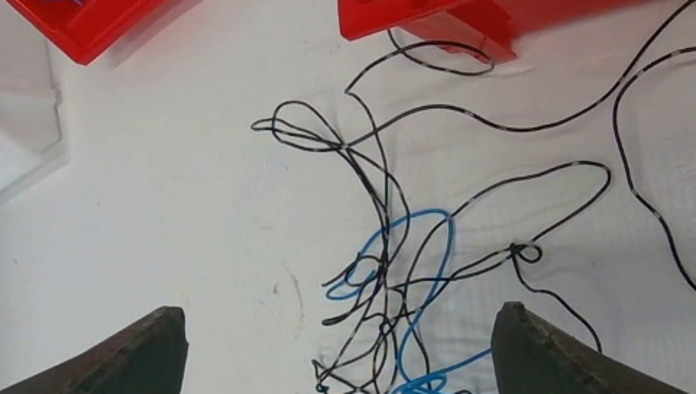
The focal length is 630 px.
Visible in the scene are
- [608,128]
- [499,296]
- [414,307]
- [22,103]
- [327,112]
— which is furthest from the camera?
[22,103]

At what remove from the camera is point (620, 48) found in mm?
258

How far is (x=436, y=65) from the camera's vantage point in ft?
1.00

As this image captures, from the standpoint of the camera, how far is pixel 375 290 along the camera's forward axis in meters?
0.32

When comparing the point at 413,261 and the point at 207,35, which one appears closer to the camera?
the point at 413,261

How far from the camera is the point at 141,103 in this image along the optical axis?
43.6 centimetres

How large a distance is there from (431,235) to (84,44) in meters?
0.28

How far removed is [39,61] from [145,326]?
0.45 m

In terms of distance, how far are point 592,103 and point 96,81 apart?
36.0 cm

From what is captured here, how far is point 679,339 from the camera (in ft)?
0.78

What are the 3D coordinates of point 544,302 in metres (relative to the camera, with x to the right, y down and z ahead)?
(0.084, 0.045, 0.268)

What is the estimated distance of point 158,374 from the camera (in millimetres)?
123

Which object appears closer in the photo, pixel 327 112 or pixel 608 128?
pixel 608 128

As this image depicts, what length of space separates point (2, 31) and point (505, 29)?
399 millimetres

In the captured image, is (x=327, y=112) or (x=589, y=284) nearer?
(x=589, y=284)

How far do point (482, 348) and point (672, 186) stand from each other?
10.6 centimetres

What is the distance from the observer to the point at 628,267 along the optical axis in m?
0.25

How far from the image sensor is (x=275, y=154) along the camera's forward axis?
363 millimetres

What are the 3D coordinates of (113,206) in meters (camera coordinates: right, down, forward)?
(-0.171, 0.007, 0.450)

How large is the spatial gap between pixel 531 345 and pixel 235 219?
0.28 metres

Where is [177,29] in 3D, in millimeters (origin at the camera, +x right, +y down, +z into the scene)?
(-114, -110, 418)

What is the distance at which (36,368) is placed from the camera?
495 millimetres

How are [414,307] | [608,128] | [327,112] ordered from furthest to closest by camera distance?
[327,112], [414,307], [608,128]
